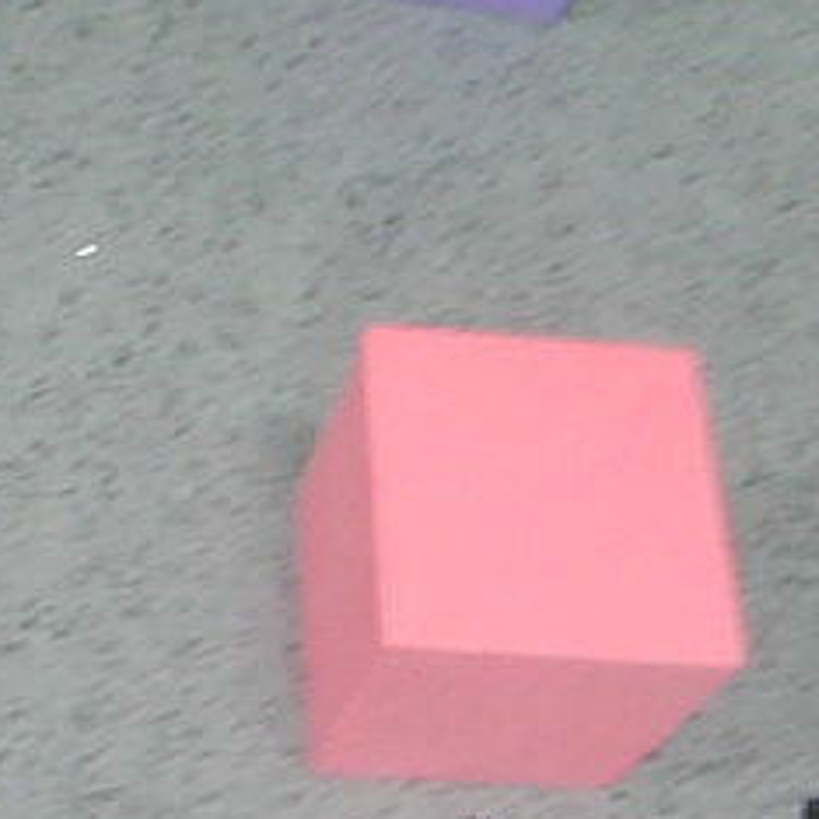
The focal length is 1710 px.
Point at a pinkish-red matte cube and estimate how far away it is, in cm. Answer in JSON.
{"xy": [519, 579], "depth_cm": 27.5}
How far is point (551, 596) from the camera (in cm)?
27.4
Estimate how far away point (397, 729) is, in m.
0.30
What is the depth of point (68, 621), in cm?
32.6
